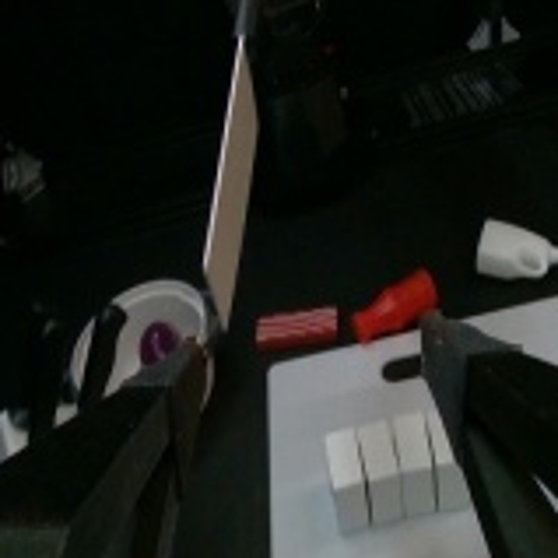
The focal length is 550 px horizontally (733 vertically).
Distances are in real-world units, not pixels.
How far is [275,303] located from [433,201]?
20.2 centimetres

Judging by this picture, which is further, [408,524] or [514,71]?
[514,71]

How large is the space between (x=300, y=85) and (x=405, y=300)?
10.21 inches

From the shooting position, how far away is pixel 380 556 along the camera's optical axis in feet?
1.166

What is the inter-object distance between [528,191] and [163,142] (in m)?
0.513

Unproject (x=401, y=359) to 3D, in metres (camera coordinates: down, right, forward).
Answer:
(0.051, 0.104, 0.463)

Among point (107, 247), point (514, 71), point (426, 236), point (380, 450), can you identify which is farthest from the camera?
point (514, 71)

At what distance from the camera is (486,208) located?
1.898ft

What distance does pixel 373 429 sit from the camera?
369 mm

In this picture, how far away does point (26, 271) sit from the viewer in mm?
691

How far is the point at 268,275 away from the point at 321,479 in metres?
0.214

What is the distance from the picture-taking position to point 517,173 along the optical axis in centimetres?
61.0

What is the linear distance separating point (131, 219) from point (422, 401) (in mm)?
425

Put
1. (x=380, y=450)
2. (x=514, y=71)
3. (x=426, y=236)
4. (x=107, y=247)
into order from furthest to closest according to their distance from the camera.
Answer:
(x=514, y=71) → (x=107, y=247) → (x=426, y=236) → (x=380, y=450)

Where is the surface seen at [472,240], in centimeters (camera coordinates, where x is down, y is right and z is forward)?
(-2.9, 19.6, 55.1)

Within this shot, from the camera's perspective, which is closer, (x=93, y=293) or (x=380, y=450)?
(x=380, y=450)

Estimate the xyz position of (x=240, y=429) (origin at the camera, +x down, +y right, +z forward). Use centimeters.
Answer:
(9.3, -3.1, 45.7)

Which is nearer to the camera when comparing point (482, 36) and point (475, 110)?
point (475, 110)

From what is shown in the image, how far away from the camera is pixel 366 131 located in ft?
2.334

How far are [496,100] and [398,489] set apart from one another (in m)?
0.497

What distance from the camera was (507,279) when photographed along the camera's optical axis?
1.647 ft

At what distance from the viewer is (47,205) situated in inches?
31.16

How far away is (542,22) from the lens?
2.751ft
